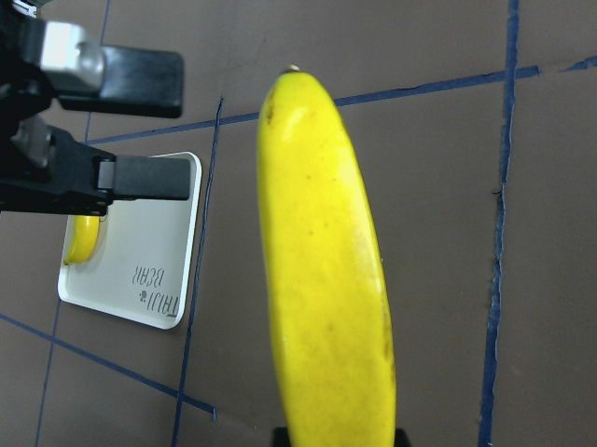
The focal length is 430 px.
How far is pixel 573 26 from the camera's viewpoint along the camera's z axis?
37.4 cm

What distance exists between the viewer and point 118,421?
683 millimetres

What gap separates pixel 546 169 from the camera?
0.371m

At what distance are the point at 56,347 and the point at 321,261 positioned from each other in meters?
0.888

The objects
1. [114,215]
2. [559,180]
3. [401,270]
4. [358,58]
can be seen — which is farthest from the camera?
[114,215]

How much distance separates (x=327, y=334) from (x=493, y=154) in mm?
342

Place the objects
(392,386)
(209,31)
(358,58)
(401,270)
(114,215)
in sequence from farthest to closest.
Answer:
1. (114,215)
2. (209,31)
3. (358,58)
4. (401,270)
5. (392,386)

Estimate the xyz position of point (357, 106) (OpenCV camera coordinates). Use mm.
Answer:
(67, -133, 496)

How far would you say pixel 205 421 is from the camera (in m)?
0.570

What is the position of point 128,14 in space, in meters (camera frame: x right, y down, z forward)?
(-0.341, -0.414, 0.855)

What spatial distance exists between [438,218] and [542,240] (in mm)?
92

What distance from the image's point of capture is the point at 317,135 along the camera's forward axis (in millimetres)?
132

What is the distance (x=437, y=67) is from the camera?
0.445 meters

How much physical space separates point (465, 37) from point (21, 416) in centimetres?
104.0

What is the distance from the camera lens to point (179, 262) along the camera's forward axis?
647 millimetres

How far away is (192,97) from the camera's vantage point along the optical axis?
68.8cm

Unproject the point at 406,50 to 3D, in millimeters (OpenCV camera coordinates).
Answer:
(116, -187, 470)

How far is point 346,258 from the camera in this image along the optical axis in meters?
0.122

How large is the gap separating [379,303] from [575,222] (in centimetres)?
30.9

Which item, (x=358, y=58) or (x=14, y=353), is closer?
(x=358, y=58)

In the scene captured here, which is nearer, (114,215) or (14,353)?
(114,215)

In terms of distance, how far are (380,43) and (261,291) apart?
327 millimetres

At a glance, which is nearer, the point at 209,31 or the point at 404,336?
the point at 404,336
